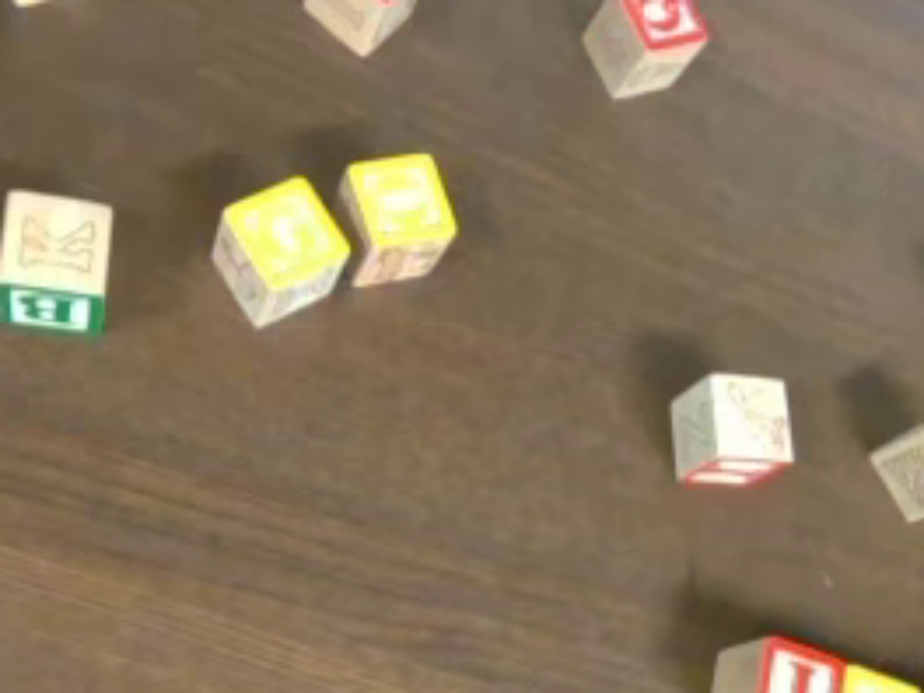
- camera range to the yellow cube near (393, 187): 370 millimeters.
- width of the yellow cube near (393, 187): 31 millimeters.
